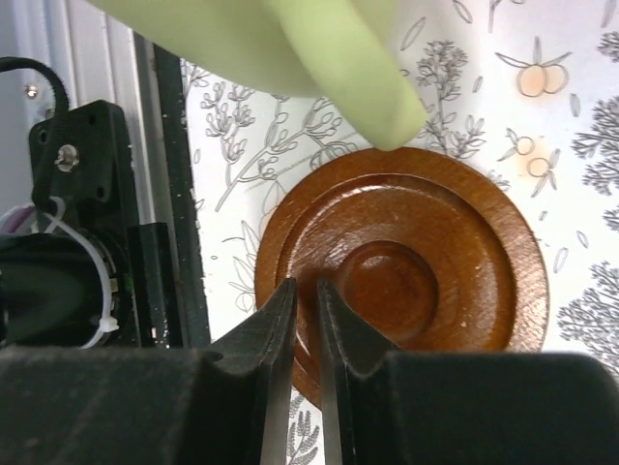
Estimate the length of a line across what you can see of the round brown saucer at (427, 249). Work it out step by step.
Actual span ≈ 10.7 cm
Edges: (256, 298), (529, 230)
Span in the image = √((529 − 256)² + (298 − 230)²) = 281 px
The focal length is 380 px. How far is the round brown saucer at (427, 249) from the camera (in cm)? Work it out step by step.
Depth = focal length × actual span / span in the image = 380 × 10.7 / 281 = 14.5 cm
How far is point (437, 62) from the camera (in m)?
0.14
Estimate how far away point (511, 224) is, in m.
0.13
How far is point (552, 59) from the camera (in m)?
0.13
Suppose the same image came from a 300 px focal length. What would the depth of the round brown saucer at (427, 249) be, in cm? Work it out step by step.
Depth = focal length × actual span / span in the image = 300 × 10.7 / 281 = 11.4 cm
